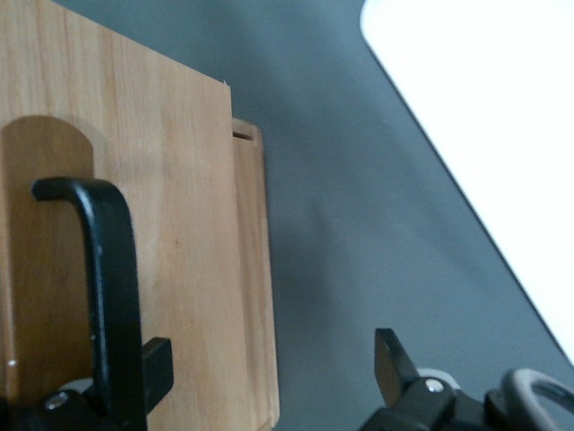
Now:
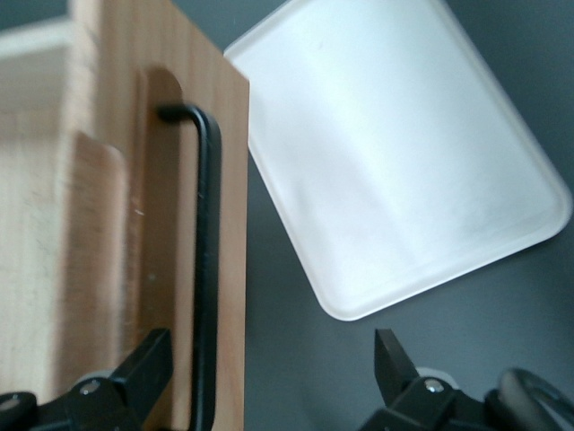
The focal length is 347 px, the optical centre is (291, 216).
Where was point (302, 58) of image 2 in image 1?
out of view
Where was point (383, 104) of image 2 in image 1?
out of view
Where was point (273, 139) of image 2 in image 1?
[461, 100]
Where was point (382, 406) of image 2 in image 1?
on the gripper
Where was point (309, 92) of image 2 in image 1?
[525, 14]
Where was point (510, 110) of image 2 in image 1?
out of view
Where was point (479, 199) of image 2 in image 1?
out of view
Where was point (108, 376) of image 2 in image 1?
on the gripper
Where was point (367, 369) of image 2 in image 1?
out of view
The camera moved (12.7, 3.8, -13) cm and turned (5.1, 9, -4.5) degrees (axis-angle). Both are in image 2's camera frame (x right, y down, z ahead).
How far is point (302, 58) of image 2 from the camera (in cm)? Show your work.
In image 1: out of view, so can't triangulate
Depth ~ 44.5 cm
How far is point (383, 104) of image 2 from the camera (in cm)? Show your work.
In image 1: out of view, so can't triangulate
Depth ~ 40.8 cm
